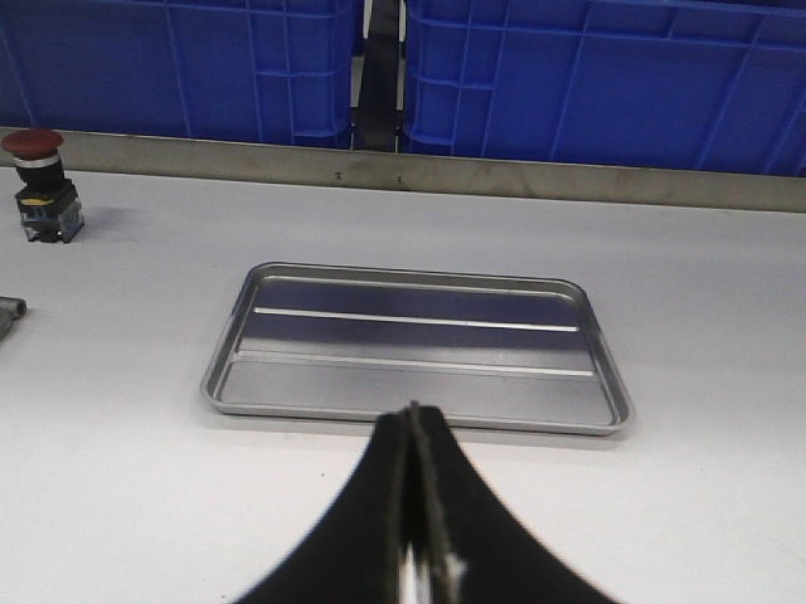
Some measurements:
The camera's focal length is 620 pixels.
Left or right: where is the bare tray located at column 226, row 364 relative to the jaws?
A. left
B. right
A

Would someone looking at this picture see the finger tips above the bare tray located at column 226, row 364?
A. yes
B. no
B

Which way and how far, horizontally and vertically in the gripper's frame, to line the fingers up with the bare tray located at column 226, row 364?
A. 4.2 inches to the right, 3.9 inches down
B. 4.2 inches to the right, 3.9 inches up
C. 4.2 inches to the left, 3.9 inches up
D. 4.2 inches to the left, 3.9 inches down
D

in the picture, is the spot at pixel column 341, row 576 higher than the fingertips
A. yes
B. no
B

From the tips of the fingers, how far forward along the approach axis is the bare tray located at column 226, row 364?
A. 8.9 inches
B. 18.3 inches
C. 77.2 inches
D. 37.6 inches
A

